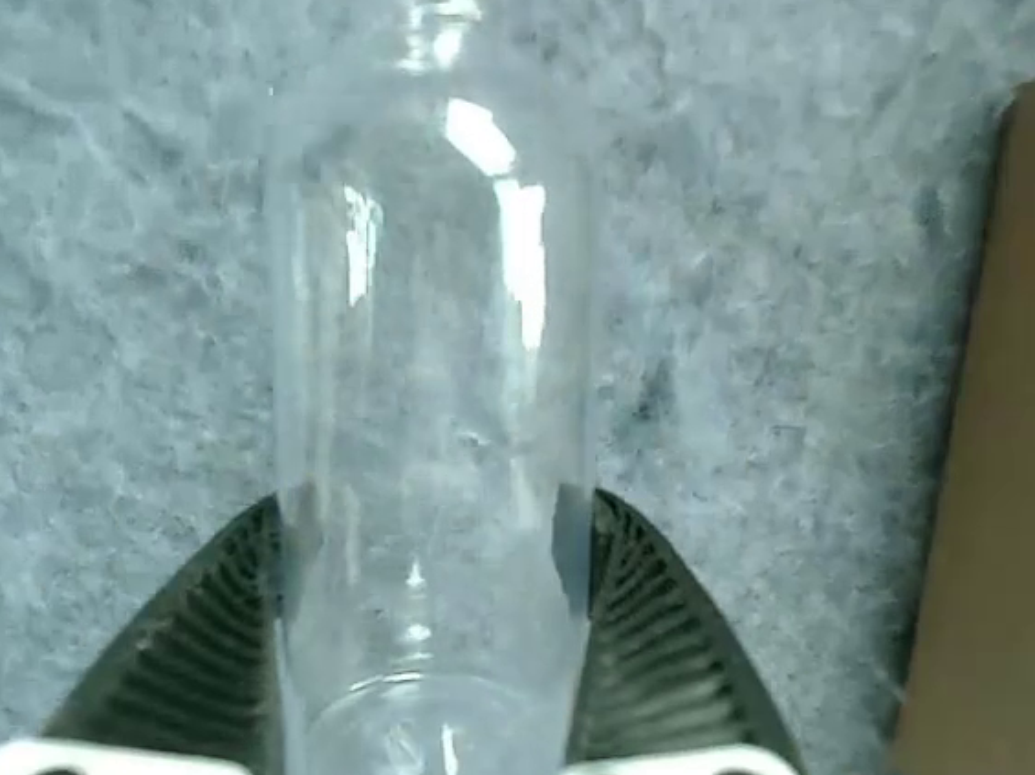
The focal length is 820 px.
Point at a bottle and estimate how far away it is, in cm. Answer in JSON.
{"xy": [431, 193], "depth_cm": 14.9}
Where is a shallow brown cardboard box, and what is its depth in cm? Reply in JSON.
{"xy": [968, 717], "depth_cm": 16.1}
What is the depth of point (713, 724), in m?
0.085
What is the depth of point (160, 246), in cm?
15.4
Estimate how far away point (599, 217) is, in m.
0.167
